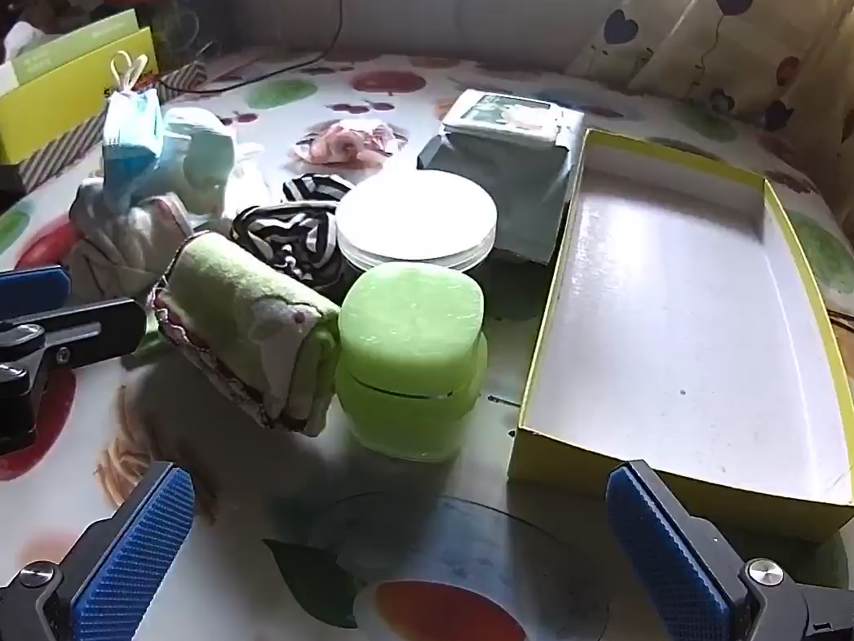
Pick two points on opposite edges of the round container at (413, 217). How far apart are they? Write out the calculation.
Physical size ≈ 6.8 cm
Edges: (336, 220), (496, 221)
Size in pixels = √((496 - 336)² + (221 - 220)²) = 160 px
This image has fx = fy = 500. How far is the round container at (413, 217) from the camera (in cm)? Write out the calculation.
Depth = focal length · physical size / size in pixels = 500 · 6.8 / 160 = 21.2 cm
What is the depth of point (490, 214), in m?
0.210
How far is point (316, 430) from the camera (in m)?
0.190
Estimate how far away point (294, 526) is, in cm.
17.3
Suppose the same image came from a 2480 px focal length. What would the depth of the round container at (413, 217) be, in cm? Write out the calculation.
Depth = focal length · physical size / size in pixels = 2480 · 6.8 / 160 = 105.4 cm
